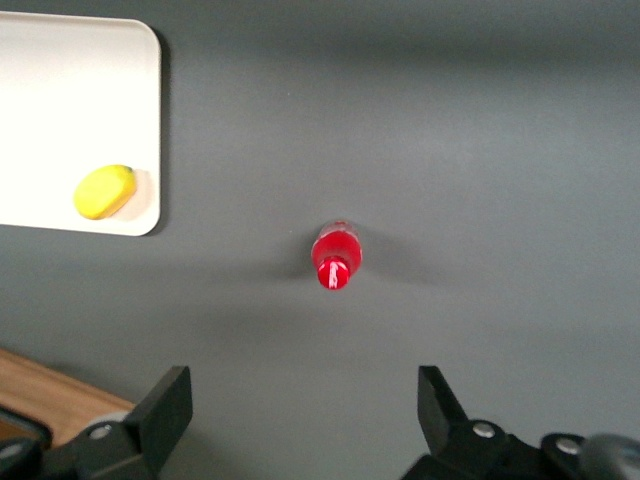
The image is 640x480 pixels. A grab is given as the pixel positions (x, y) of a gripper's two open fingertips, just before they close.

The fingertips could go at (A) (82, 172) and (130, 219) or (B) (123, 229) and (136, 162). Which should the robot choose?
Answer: A

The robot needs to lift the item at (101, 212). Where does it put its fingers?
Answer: [[105, 158], [111, 225]]

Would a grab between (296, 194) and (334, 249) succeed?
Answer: No

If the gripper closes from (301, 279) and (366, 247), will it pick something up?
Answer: Yes

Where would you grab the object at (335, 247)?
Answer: [[307, 256], [362, 261]]

